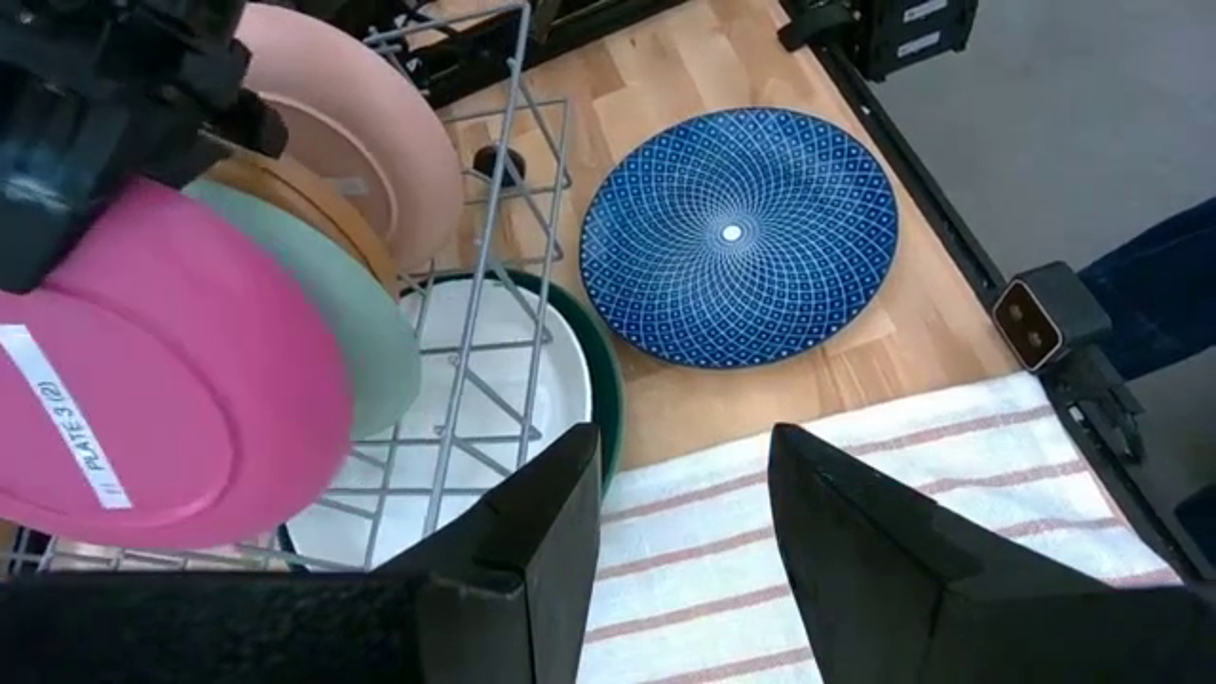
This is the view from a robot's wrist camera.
Quick check: width of the blue patterned plate seen at (741, 227)?

21.1 centimetres

Depth to the blue patterned plate seen at (741, 227), please.

43.5 centimetres

Depth estimate for the white label seen at (31, 361), please.

20.9 centimetres

What's the depth of the pink plate seen at (175, 392) in this frame?

21.2 centimetres

